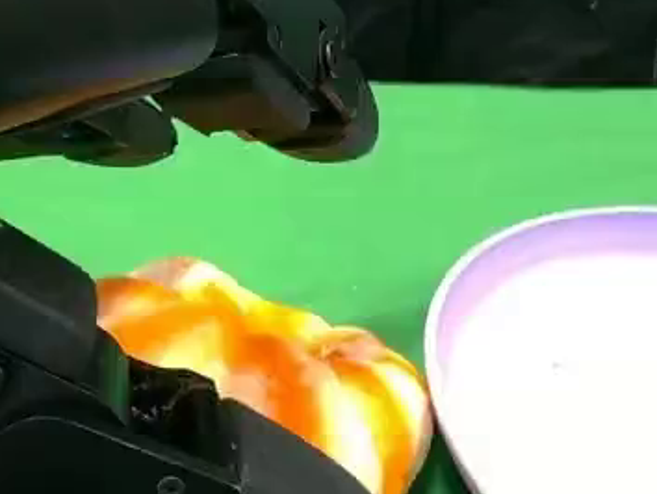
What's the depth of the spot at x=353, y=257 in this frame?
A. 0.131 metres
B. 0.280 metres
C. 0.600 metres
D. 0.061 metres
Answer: B
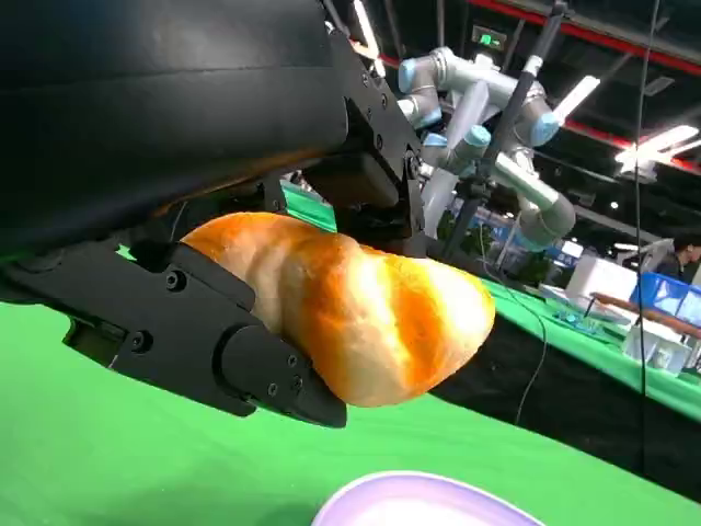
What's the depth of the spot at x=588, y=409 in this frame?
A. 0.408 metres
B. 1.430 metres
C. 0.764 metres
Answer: C
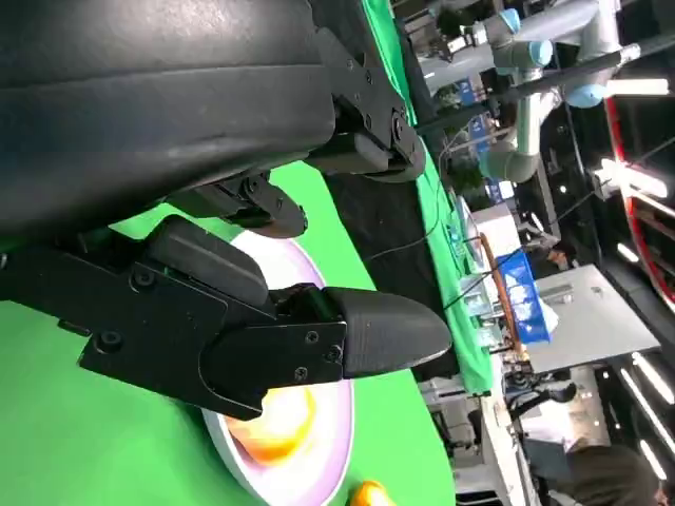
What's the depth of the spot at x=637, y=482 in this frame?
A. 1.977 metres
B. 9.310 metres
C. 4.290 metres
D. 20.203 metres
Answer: A
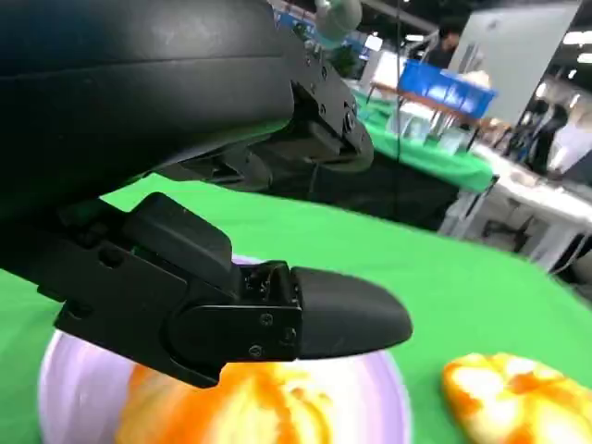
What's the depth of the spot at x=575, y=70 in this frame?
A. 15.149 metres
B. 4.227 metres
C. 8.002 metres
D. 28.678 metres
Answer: B
